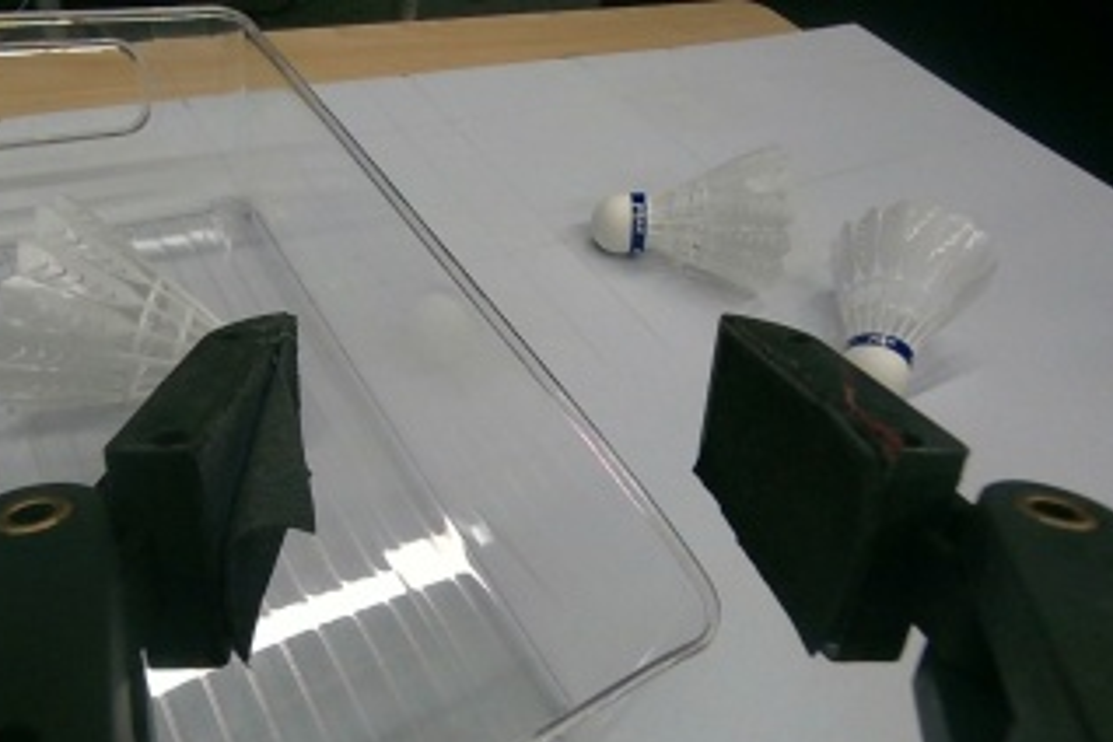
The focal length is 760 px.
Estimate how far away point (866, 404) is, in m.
0.08
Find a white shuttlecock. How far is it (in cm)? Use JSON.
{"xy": [911, 253], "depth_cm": 30.0}
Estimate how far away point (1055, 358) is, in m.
0.35
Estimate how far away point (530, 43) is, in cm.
50.2
